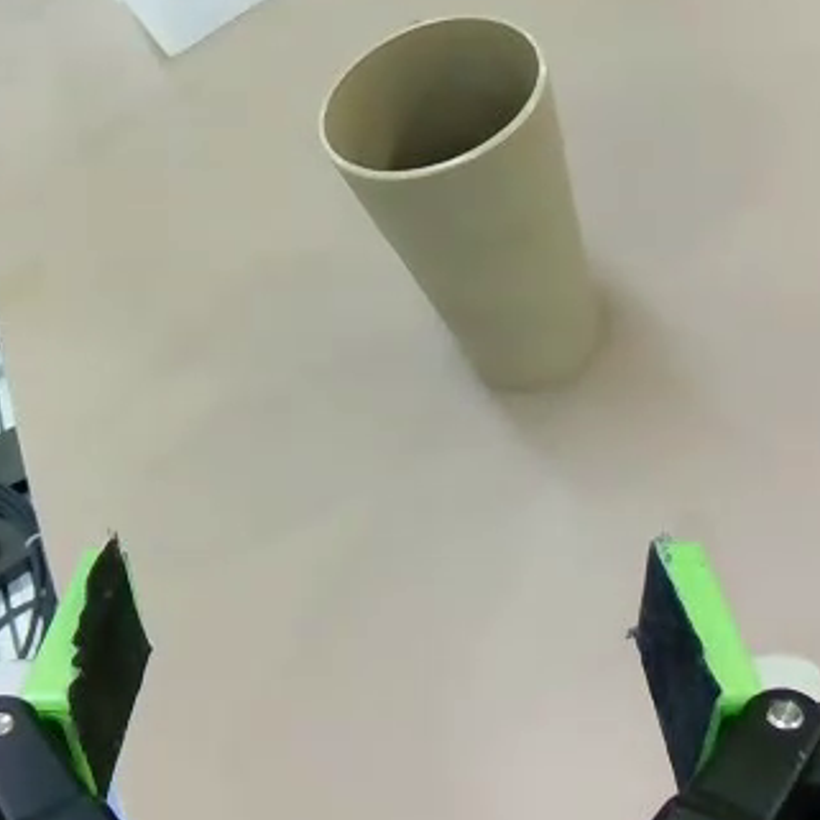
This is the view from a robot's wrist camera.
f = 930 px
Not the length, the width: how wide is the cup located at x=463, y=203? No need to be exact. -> Approx. 7 centimeters.
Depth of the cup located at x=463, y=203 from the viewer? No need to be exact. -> Approx. 31 centimeters.
